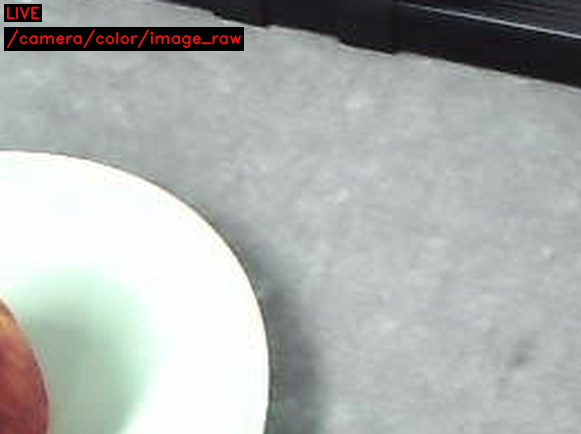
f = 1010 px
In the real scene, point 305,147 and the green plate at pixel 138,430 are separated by 121mm, point to point.
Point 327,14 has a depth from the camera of 390mm.
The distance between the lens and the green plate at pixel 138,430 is 290mm.
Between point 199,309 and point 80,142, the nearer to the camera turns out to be point 199,309.
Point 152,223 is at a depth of 320mm.
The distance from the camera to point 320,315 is 312mm.
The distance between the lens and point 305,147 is 361mm.
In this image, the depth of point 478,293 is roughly 308mm.
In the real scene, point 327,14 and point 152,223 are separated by 120mm, point to point.
